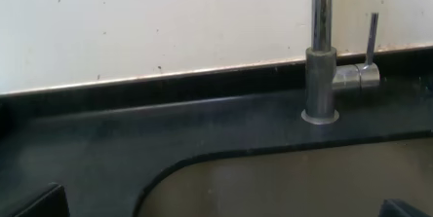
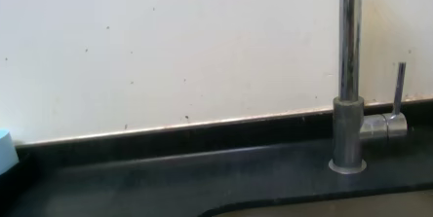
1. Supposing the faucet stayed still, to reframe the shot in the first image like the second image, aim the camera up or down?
up
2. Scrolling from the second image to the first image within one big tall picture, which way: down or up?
down
